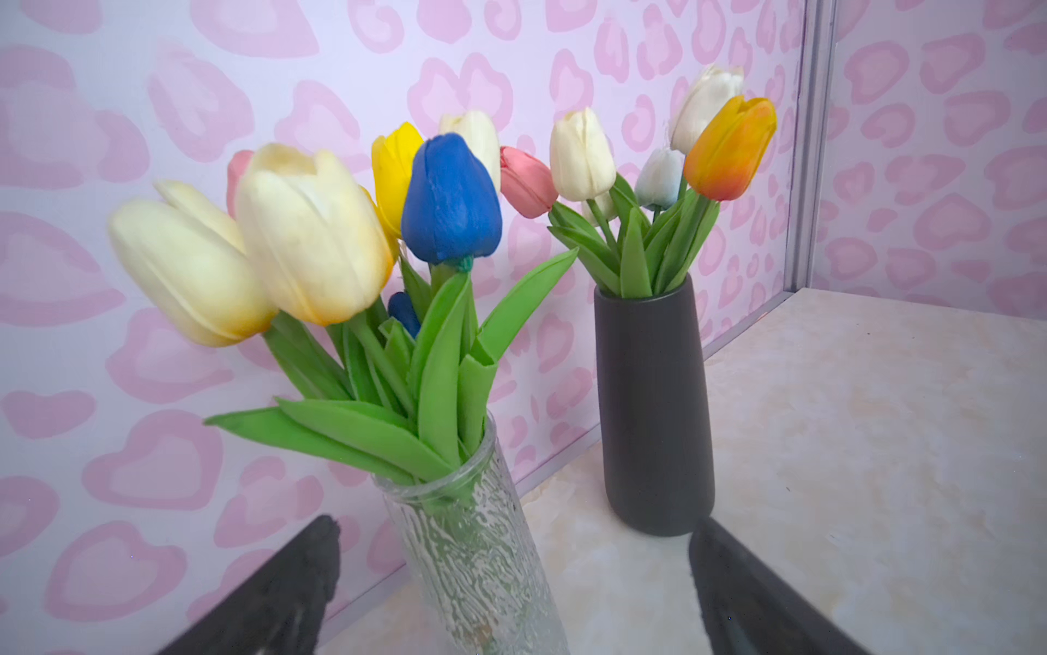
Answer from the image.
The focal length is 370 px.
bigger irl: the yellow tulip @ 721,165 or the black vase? the black vase
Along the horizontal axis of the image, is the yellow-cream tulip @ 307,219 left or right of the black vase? left
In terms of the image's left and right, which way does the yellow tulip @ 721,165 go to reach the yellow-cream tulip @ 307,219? left
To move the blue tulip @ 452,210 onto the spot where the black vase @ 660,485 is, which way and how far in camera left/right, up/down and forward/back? right: 14.3 cm, then down: 15.9 cm, then forward: 17.9 cm
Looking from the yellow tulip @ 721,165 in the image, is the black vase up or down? down
